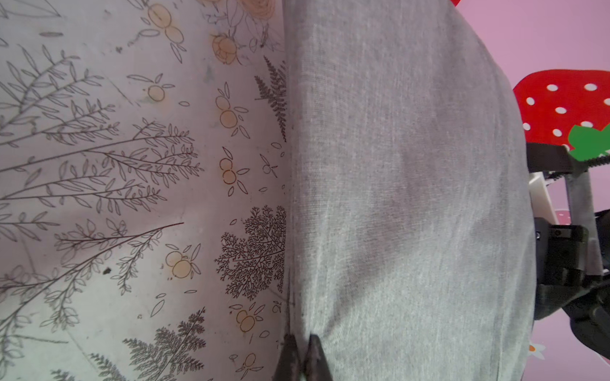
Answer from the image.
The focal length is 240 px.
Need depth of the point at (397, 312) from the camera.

Estimated at 11.7 cm.

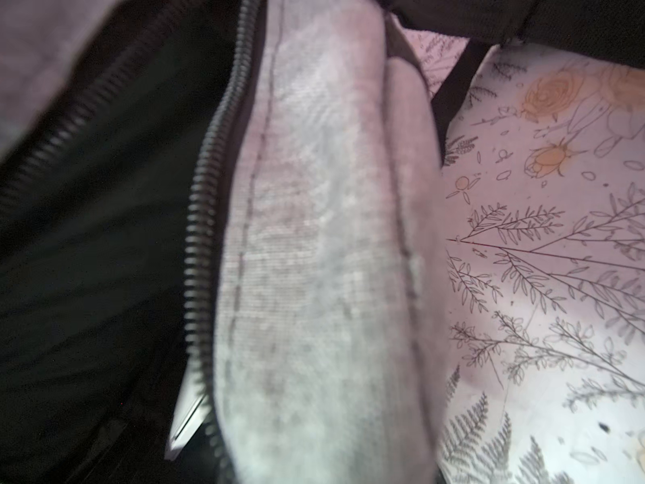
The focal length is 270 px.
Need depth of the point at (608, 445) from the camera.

Estimated at 11.6 cm.

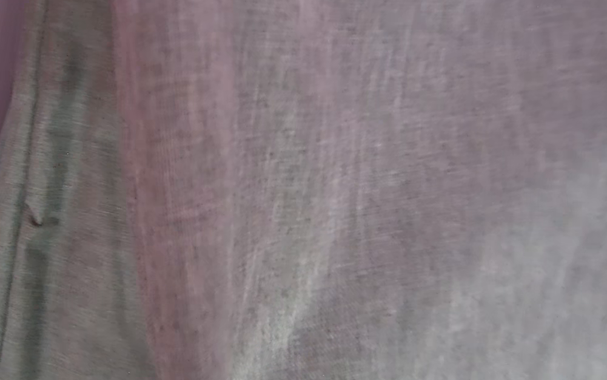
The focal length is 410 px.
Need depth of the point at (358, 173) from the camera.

Estimated at 10.7 cm.

